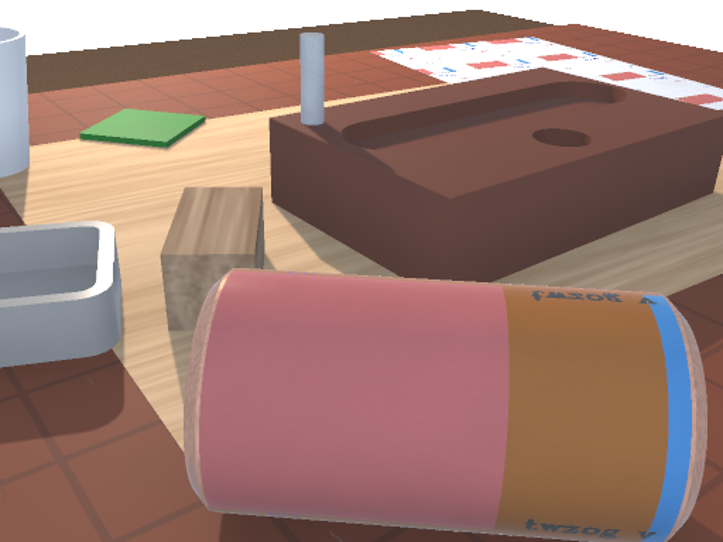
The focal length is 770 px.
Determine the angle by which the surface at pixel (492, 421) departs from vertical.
~29°
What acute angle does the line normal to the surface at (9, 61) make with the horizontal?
~8°
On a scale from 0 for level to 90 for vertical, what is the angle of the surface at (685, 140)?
~90°
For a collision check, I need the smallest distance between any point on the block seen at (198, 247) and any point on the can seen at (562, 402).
~2.0in
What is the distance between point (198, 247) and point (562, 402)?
~6.4in
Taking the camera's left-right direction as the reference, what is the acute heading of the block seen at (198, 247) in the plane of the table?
~86°
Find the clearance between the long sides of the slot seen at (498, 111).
~2.0in
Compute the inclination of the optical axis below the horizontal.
~27°
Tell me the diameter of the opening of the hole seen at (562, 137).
~1.2in
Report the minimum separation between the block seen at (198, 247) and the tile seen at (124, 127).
~6.2in
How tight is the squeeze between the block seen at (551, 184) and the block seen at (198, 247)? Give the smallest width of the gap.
~1.4in
